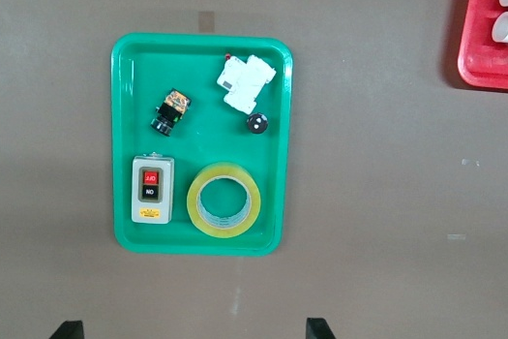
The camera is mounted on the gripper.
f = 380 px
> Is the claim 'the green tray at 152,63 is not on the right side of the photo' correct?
yes
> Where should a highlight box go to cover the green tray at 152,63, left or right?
left
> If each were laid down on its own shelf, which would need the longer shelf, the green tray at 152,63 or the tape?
the green tray
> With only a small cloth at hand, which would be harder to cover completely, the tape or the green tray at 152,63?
the green tray
